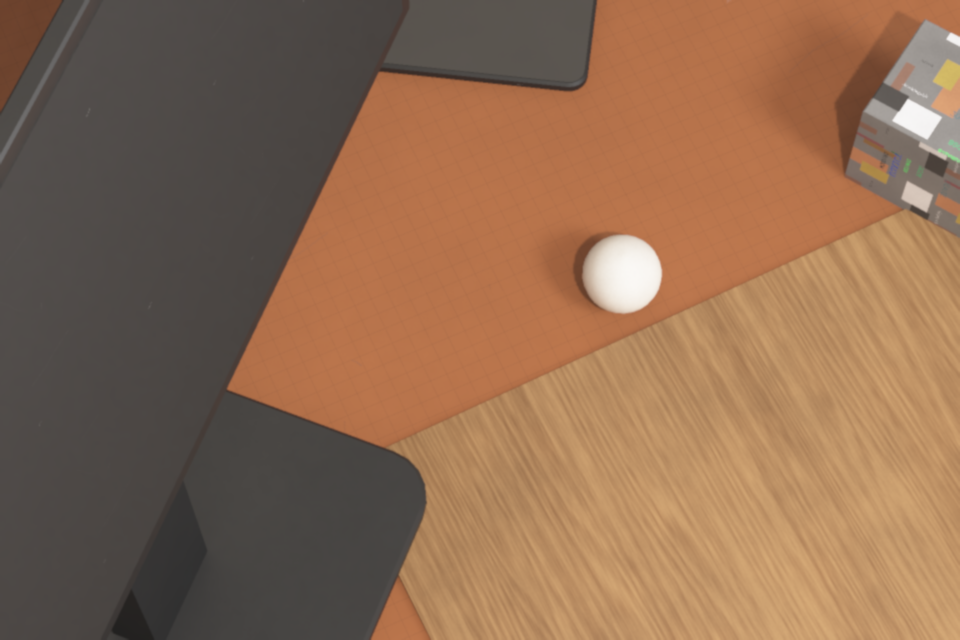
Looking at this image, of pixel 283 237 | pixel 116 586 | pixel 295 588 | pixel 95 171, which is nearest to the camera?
pixel 95 171

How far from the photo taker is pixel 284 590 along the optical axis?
1.14 m

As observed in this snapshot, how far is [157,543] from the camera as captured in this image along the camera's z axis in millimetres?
1052

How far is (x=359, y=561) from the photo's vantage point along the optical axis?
1143 mm

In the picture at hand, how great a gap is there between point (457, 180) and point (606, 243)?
101 mm

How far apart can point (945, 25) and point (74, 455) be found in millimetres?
621

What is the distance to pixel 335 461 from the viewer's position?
1165 mm

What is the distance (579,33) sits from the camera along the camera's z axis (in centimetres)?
127.3

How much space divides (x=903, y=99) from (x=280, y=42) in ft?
1.26

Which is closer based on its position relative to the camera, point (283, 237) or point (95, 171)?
point (95, 171)

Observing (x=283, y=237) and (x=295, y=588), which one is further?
(x=295, y=588)

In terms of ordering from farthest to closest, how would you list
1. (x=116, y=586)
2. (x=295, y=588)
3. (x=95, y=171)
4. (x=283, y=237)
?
(x=295, y=588) > (x=283, y=237) > (x=116, y=586) > (x=95, y=171)

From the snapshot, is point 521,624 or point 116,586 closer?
point 116,586

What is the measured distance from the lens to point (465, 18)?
1277 mm

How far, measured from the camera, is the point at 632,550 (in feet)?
3.79

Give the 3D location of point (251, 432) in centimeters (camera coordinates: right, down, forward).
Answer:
(-11.4, 5.6, 117.2)

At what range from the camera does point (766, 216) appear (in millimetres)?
1235

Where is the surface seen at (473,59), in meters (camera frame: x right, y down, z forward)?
(-0.004, -0.141, 1.267)

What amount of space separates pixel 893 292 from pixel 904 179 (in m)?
0.06

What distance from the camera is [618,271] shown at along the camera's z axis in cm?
117.9

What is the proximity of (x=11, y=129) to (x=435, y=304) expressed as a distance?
0.53m

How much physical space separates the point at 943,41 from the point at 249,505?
423 millimetres

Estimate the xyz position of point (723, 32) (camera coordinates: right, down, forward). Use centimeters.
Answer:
(13.3, -15.7, 128.2)
